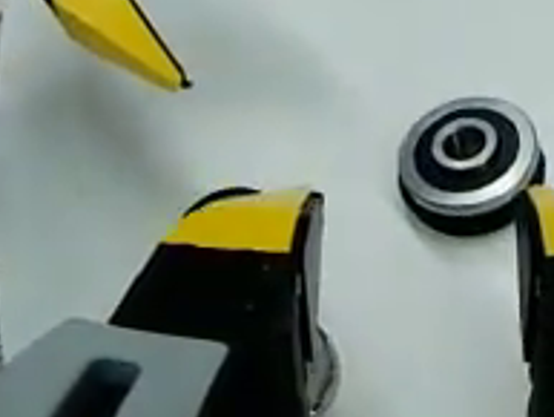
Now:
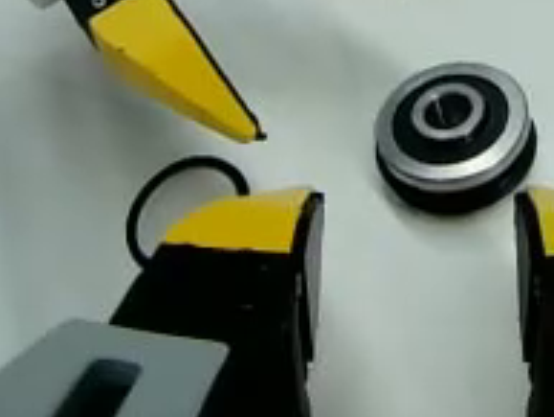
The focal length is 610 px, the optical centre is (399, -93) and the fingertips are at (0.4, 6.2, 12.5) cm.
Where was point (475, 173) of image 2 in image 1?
[489, 199]
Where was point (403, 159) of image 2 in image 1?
[424, 188]
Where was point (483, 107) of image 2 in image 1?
[496, 139]
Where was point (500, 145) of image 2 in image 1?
[513, 172]
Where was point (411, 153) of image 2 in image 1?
[432, 182]
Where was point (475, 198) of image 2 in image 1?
[490, 221]
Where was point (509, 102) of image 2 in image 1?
[520, 133]
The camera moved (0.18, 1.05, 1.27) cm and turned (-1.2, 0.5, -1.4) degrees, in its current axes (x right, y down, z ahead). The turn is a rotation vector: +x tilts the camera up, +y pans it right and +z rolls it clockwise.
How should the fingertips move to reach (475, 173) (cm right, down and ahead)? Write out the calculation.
Match in image 1: (489, 199)
Lens distortion: too large to triangulate
Estimated depth ≈ 13.7 cm
Right of the camera ≈ 1.8 cm
Down from the camera ≈ 6.4 cm
From the fingertips = (right, down, depth) - fingertips = (1.8, 6.4, 13.7) - (0.4, 6.2, 12.5) = (1.4, 0.2, 1.2) cm
Between the fingers? maybe
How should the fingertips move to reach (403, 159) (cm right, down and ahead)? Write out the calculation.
Match in image 1: (424, 188)
Lens distortion: too large to triangulate
Estimated depth ≈ 14.4 cm
Right of the camera ≈ 0.1 cm
Down from the camera ≈ 6.3 cm
From the fingertips = (right, down, depth) - fingertips = (0.1, 6.3, 14.4) - (0.4, 6.2, 12.5) = (-0.3, 0.1, 1.9) cm
Between the fingers? no
